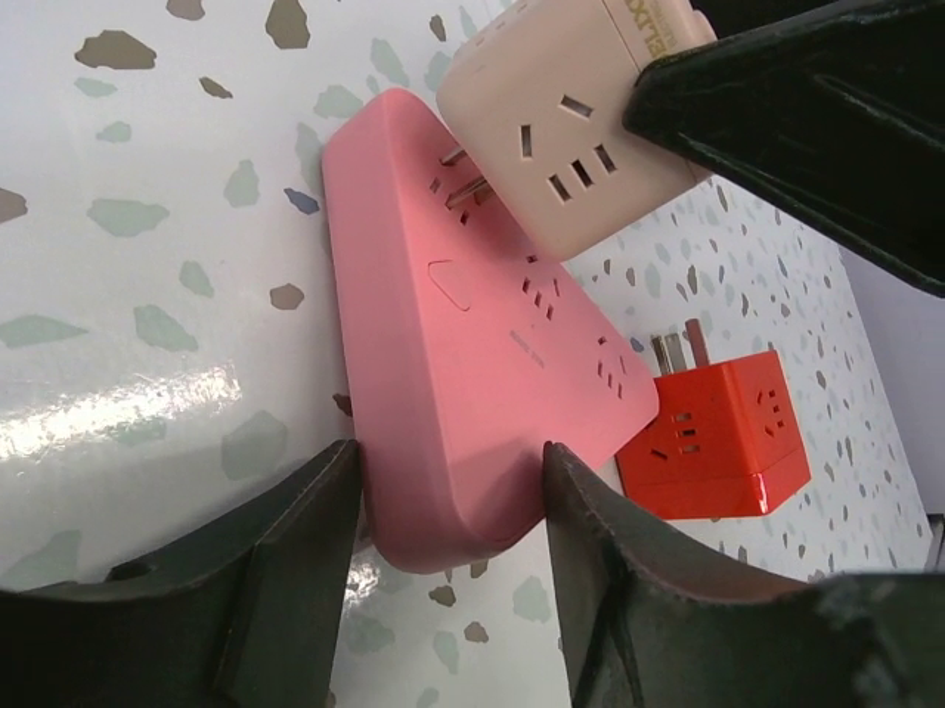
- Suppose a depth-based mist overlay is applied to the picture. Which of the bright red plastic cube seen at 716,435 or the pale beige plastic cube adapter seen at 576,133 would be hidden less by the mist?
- The pale beige plastic cube adapter
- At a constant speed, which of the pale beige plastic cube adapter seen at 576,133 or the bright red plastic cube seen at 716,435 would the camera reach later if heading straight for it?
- The bright red plastic cube
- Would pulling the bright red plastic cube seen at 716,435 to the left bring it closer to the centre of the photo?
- Yes
